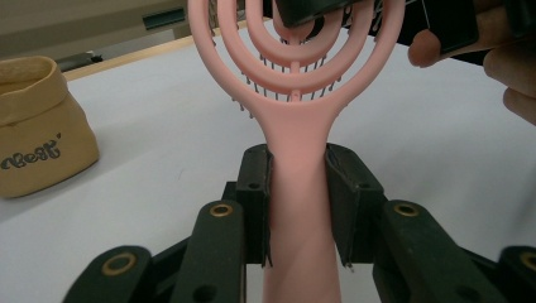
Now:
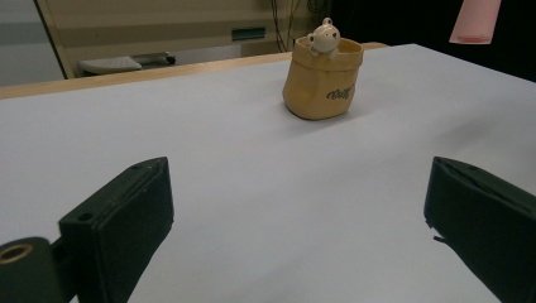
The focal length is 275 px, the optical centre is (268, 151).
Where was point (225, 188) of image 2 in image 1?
out of view
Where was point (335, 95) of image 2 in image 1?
[19, 161]
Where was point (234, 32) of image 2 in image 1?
[145, 20]
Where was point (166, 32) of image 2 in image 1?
[61, 33]
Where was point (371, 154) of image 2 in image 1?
[54, 263]
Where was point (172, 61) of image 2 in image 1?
[98, 60]
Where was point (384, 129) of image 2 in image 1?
[129, 191]
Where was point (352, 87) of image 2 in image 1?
[63, 137]
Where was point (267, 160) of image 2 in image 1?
out of view
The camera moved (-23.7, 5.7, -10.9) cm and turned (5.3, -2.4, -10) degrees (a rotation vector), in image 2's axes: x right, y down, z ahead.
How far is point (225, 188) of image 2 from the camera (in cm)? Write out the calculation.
In image 1: out of view, so can't triangulate
Depth by eye: about 22.1 cm
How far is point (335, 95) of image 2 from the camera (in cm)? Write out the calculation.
In image 1: (19, 161)
Lens distortion: small
With the camera's turn undone = (19, 161) rotated by (-5.3, 2.4, 10) degrees = (39, 145)
Shift in x = 39 - 335 = -296 px
Pixels from centre = 39 - 268 = -229 px
Depth = (focal length * move right - pixels from centre * move ahead) / shift = (275 * (-23.7) - (-229) * (-10.9)) / (-296) = (-6517.5 - 2496.1) / (-296) = -9013.6 / (-296) = 30.5 cm
